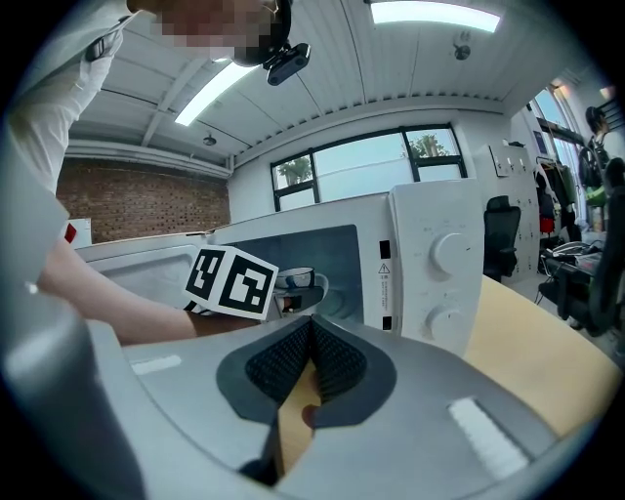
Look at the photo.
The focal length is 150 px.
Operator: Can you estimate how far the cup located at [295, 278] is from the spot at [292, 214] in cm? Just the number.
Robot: 11
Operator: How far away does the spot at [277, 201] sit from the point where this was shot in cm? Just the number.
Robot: 291
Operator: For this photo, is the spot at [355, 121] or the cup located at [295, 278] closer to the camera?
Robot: cup located at [295, 278]
